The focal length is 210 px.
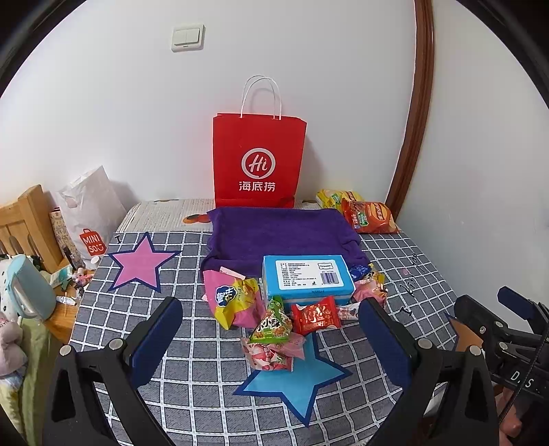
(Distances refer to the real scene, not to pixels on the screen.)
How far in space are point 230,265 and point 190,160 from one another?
377mm

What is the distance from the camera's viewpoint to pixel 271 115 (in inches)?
20.95

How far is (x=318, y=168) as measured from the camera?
671 millimetres

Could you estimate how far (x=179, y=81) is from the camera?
41.9cm

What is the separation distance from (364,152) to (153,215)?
72.7 cm

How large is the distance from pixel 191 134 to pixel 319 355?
2.038 ft

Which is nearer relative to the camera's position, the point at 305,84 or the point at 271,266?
the point at 271,266

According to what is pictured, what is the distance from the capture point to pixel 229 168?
0.50 m

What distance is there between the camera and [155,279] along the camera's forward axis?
0.38m

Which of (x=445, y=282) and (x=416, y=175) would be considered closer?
(x=445, y=282)

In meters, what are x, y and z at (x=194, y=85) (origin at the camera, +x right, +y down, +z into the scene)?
(-0.210, -0.419, 0.438)

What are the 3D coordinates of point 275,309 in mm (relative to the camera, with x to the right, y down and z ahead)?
(6, 106, 300)

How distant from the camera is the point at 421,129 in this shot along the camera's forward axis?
1.843 feet

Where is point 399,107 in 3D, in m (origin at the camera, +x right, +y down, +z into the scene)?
(0.473, -0.480, 0.556)

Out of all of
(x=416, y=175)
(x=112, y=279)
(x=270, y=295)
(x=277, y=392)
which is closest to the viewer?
(x=277, y=392)

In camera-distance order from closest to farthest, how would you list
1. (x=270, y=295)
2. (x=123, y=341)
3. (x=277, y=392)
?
(x=123, y=341), (x=277, y=392), (x=270, y=295)

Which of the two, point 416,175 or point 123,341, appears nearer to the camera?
point 123,341

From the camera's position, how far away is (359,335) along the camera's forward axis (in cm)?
32.2

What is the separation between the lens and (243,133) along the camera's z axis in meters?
0.45

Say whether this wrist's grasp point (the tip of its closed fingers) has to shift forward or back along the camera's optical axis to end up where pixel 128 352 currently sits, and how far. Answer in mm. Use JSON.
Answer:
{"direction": "back", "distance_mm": 73}

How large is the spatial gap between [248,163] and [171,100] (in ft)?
1.00

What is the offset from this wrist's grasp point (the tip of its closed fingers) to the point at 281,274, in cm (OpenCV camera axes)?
(1.8, 2.6, 21.9)

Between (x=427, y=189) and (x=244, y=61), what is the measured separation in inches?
29.23

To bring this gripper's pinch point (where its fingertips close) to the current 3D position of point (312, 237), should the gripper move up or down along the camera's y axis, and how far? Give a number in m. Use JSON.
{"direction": "up", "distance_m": 0.037}

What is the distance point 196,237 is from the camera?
485 millimetres

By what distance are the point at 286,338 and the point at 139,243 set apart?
0.40 metres

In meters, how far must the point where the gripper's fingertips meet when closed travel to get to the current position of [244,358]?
0.21
